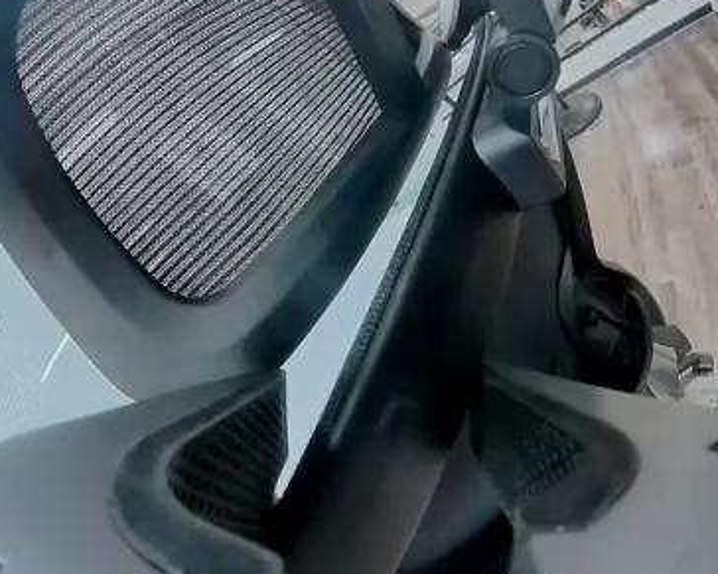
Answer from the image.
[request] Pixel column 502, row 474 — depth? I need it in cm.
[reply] Maybe 10 centimeters.
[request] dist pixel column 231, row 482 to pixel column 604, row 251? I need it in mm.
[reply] 1208 millimeters
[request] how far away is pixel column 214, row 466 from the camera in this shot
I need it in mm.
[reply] It's roughly 80 millimeters from the lens.
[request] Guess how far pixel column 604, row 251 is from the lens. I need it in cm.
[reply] It's 86 centimeters away.
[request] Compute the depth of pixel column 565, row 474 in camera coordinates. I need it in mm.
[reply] 70 millimeters.
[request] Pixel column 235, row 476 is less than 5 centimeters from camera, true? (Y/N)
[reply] N
